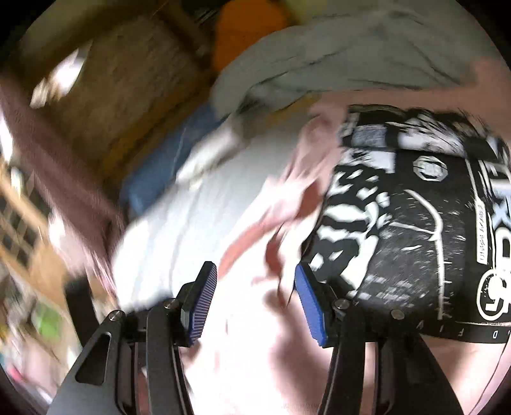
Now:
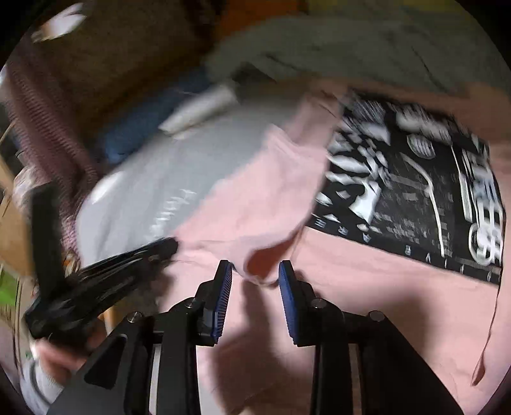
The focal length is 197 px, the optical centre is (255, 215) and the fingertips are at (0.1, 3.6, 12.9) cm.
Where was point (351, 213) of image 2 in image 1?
[342, 281]
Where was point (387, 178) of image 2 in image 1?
[385, 224]
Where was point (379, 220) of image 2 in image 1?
[371, 284]
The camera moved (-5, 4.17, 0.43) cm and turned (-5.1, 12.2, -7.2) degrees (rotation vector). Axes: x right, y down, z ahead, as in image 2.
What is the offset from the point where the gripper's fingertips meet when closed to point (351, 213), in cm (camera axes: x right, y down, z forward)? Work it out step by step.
Same point in image 1: (342, 281)
Lens distortion: significant, but it mostly cancels in the depth
With the camera's turn undone = (342, 281) rotated by (5.1, -12.2, 7.2) degrees = (287, 266)
Parallax in x = 287 − 351 = -64 px
Pixels from centre = 287 − 255 = 32 px
Depth = (focal length × move right − pixels from centre × move ahead) / parallax = (197 × (-5) − 32 × 0.43) / (-64) = (-985 − 13.76) / (-64) = -998.76 / (-64) = 15.6 cm
Right of the camera ≈ 8.3 cm
Down from the camera ≈ -0.2 cm
From the fingertips = (right, down, depth) − fingertips = (8.3, -0.2, 15.6) − (0.1, 3.6, 12.9) = (8.2, -3.8, 2.7) cm
Would closing now pinch that exact spot? no
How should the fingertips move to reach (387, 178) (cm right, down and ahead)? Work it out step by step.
Same point in image 1: (385, 224)
Lens distortion: too large to triangulate
Depth by eye ≈ 15.5 cm
Right of the camera ≈ 12.7 cm
Down from the camera ≈ -3.5 cm
From the fingertips = (right, down, depth) − fingertips = (12.7, -3.5, 15.5) − (0.1, 3.6, 12.9) = (12.6, -7.1, 2.6) cm
Would closing now pinch that exact spot? no
